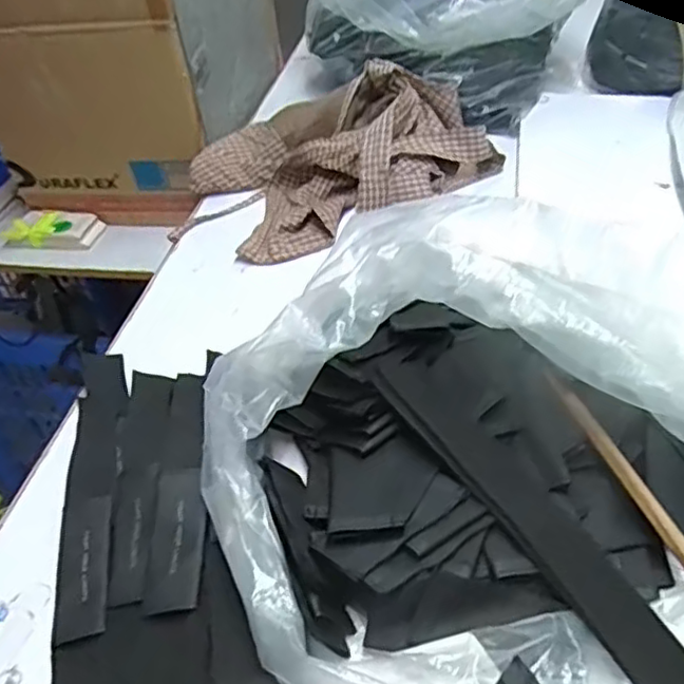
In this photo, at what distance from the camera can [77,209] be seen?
37.18 inches

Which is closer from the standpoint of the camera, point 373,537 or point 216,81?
point 373,537

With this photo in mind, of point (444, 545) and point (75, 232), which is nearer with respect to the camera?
point (444, 545)

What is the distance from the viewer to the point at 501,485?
46.8cm

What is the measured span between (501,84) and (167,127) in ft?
1.475

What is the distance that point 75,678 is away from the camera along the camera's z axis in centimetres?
42.4

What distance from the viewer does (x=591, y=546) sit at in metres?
0.444

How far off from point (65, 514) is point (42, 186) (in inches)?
23.48

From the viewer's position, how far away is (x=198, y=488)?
482 mm

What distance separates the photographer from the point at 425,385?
0.528 m

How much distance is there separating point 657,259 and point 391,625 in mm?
332

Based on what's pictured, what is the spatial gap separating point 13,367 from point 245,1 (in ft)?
2.430

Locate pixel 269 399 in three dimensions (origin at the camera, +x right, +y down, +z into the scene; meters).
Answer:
(-0.052, 0.041, 0.489)

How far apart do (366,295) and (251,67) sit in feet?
2.167

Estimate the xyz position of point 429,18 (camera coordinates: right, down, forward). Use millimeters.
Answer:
(113, -420, 882)

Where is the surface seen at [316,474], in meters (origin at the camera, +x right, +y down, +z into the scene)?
(-0.019, 0.098, 0.503)

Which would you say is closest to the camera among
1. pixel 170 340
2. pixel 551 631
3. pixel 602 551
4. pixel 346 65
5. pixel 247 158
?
pixel 551 631

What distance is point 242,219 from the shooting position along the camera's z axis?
80.7cm

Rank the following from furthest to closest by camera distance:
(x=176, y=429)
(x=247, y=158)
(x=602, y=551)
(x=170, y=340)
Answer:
1. (x=247, y=158)
2. (x=170, y=340)
3. (x=176, y=429)
4. (x=602, y=551)

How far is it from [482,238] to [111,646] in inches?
15.36

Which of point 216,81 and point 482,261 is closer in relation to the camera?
point 482,261

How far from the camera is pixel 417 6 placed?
87.5cm

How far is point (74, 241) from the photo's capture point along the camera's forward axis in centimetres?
92.9
